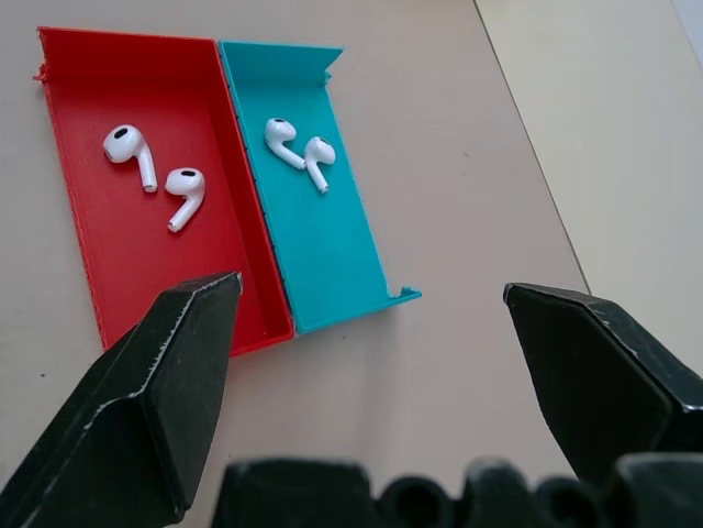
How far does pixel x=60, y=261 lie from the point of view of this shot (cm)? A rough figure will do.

18 cm

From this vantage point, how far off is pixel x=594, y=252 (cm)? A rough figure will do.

36 cm

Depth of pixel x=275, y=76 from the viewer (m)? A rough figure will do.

0.24 m

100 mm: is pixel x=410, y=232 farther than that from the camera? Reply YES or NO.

YES

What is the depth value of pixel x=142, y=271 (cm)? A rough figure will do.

19 cm

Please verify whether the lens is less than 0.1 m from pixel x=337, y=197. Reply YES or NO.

NO

